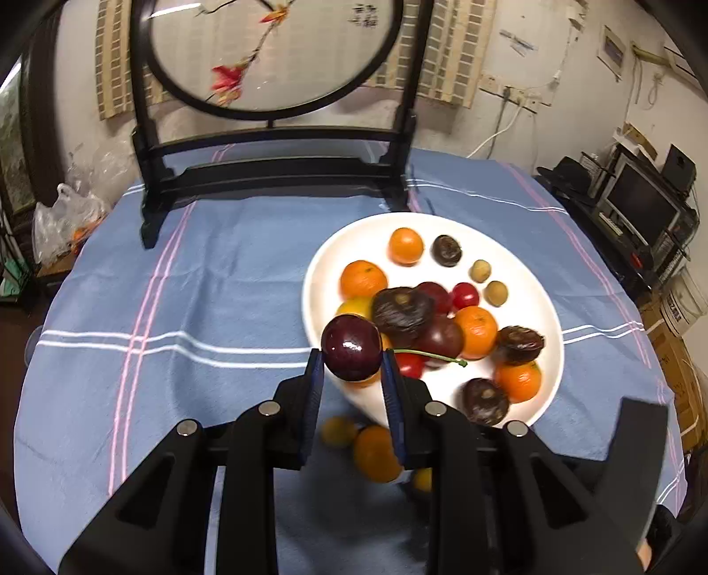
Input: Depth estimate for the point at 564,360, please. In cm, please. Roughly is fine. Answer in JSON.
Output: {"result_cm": 23}
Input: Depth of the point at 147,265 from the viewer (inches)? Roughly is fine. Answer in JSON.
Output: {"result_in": 10}
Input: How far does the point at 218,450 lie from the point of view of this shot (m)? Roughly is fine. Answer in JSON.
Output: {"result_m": 0.06}
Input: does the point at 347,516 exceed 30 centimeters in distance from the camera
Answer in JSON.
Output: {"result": false}
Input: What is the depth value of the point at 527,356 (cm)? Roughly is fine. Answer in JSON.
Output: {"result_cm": 17}
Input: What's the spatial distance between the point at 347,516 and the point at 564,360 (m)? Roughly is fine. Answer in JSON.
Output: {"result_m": 0.27}
